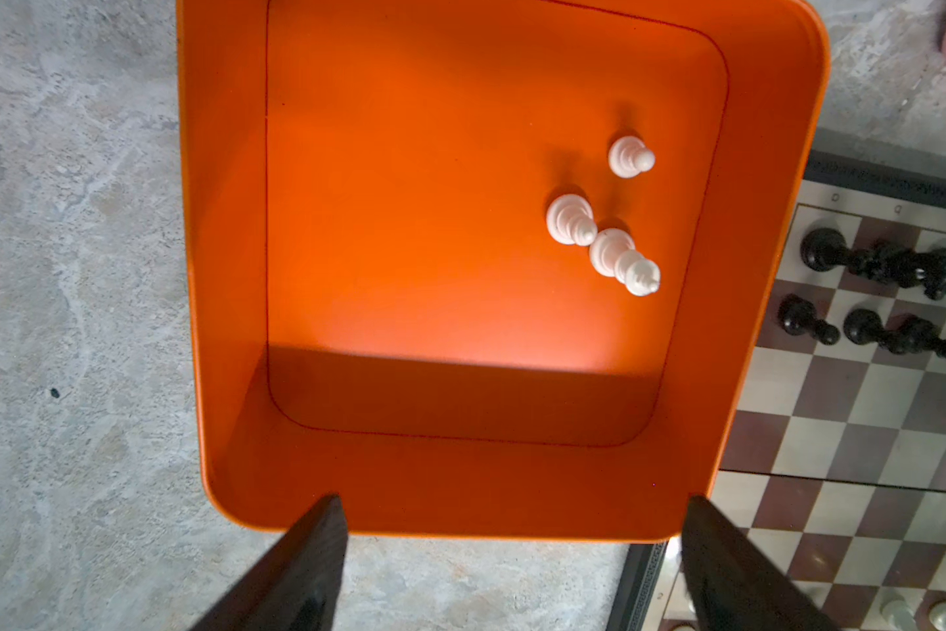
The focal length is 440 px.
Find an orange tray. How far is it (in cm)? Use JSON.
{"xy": [225, 198], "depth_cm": 14.3}
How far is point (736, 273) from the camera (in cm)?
16.5
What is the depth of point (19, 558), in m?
0.212
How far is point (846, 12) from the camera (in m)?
0.185
